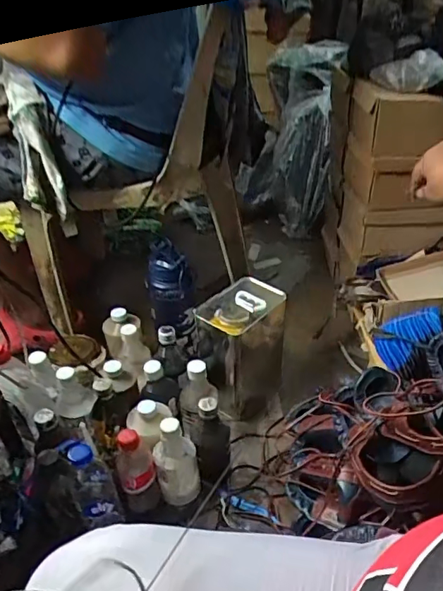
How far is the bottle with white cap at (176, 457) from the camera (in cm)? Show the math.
Endpoints: (167, 417), (186, 505)
Real size ~ 14.8 cm
Size in the image = sqrt((186 - 167)**2 + (505 - 417)**2) = 90 px
Focal length ~ 500 px
Depth = focal length * real size / size in the image = 500 * 14.8 / 90 = 82.2 cm
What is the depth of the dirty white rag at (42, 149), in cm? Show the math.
Endpoints: (4, 63), (74, 235)
Real size ~ 29.0 cm
Size in the image = sqrt((74 - 4)**2 + (235 - 63)**2) = 186 px
Depth = focal length * real size / size in the image = 500 * 29.0 / 186 = 78.0 cm
